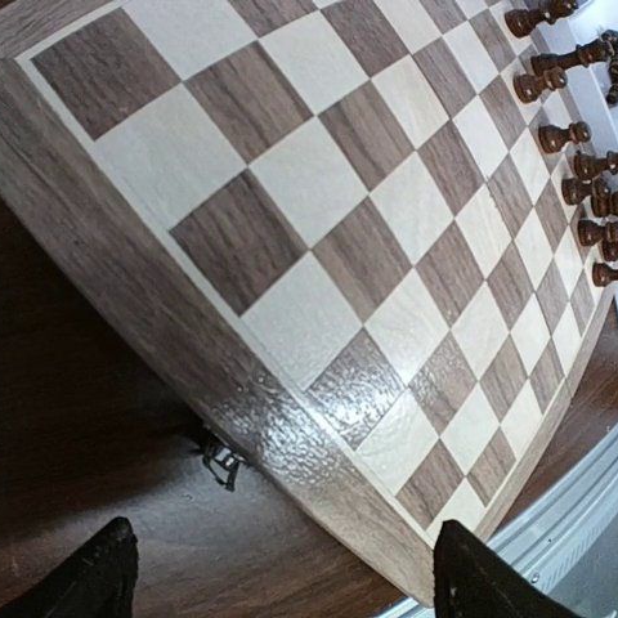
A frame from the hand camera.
### where's the pawn at (603, 276) from the tool tip, lateral vertical and depth
I need it in m.
right by 0.195, up by 0.024, forward by 0.147

